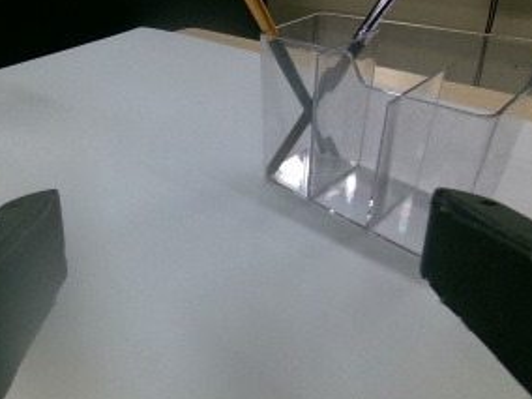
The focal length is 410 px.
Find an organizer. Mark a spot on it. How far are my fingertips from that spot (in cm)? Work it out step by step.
Where the fingertips would meet: pixel (239, 205), depth ≈ 11.2 cm
Organizer: pixel (396, 105), depth ≈ 18.4 cm
Forward = object depth - fingertip depth = 18.4 - 11.2 = 7.2 cm
Right of the fingertips ≈ 7.7 cm
Down from the fingertips ≈ -4.1 cm
Distance = √(forward² + right² + down²) = √(7.2² + 7.7² + (-4.1)²) = 11.3 cm
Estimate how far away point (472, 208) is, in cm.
8.4
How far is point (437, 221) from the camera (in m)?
0.09
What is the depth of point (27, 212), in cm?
6.9
